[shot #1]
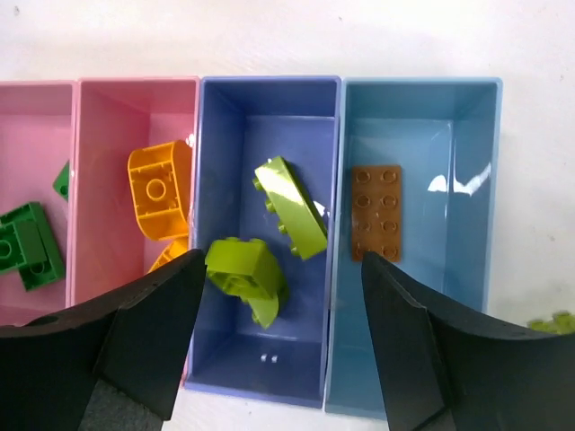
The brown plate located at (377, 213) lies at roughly 22.7 centimeters from the camera.
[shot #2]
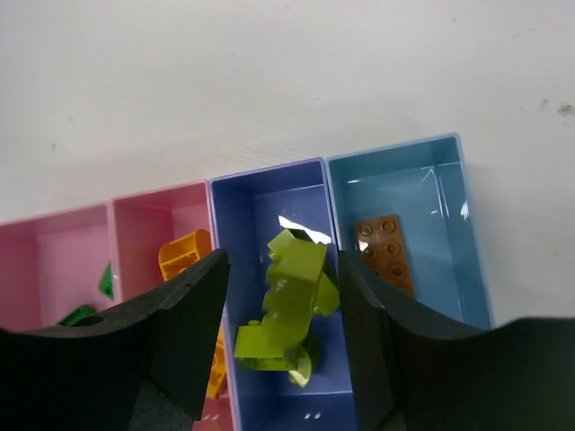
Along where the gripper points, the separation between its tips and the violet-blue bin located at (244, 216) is 8.5 centimeters.
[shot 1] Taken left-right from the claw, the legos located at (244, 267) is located 2.2 centimeters left.
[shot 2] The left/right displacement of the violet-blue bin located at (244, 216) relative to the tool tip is 3.3 centimeters left.
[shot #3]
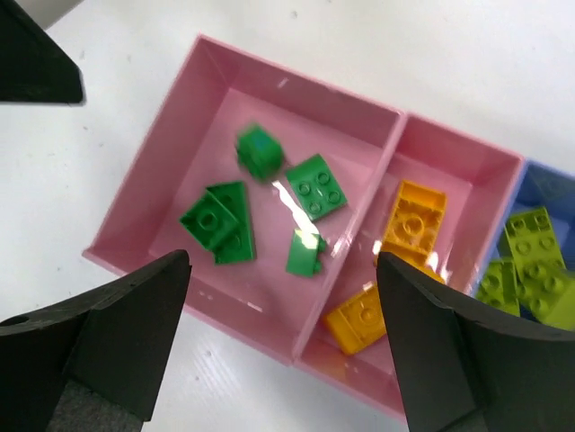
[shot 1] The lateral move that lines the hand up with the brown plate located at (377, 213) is 5.8 centimeters right.
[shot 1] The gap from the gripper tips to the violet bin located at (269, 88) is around 9.7 centimeters.
